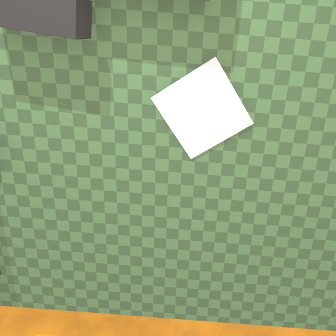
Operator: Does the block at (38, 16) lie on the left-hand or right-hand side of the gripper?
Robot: left
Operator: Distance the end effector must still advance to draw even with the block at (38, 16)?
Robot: 27.9 centimeters
